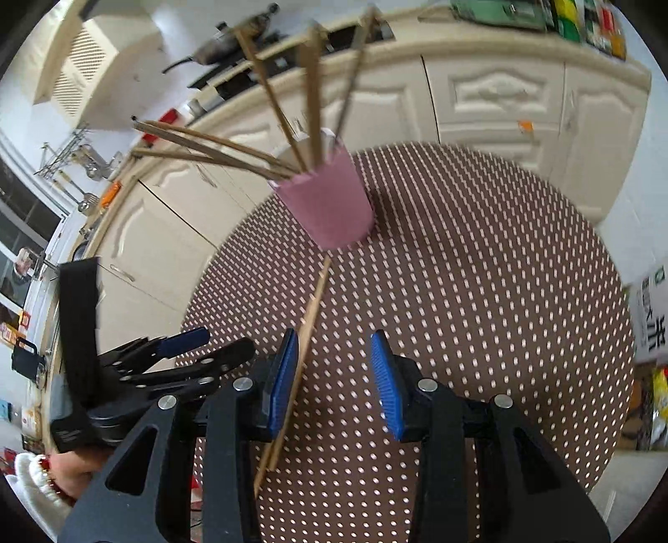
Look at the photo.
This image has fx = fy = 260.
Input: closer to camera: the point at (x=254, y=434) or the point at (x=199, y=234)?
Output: the point at (x=254, y=434)
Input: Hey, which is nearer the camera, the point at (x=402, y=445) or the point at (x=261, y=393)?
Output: the point at (x=261, y=393)
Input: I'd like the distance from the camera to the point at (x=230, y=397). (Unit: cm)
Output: around 7.1 centimeters
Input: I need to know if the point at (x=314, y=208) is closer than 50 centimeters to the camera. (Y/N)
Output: Y
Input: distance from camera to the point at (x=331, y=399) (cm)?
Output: around 21.2 centimeters
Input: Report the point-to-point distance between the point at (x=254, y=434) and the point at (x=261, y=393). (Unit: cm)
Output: around 1.5 centimeters
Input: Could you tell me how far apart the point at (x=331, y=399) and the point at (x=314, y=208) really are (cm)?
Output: around 17.4 centimeters
